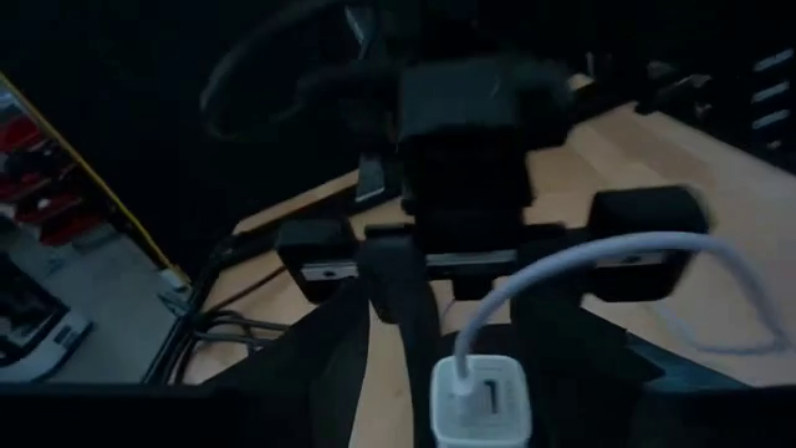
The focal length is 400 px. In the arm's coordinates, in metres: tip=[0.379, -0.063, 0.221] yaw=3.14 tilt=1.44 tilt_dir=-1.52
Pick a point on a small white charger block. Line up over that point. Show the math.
Small white charger block: pixel (485, 424)
Spot straight below the gripper: (490, 411)
Gap right in the picture ≈ -0.003 m
Gap up in the picture ≈ -0.002 m
Picture right, in the arm's axes = (cos(yaw), sin(yaw)) = (cos(3.14), sin(3.14)) = (-1.000, 0.002)
Picture up, in the arm's axes = (-sin(yaw), cos(yaw)) = (-0.002, -1.000)
Move = gap right × picture right + gap up × picture up = -0.003 × (-1.000, 0.002) + (-0.002) × (-0.002, -1.000) = (0.003, 0.002) m
Target = tip + move = (0.379, -0.063) + (0.003, 0.002) = (0.382, -0.061) m
Distance to move = √(0.003² + 0.002²) = 0.004 m
Lined up before moving (within 0.02 m)? 0.004 < 0.02, so yes
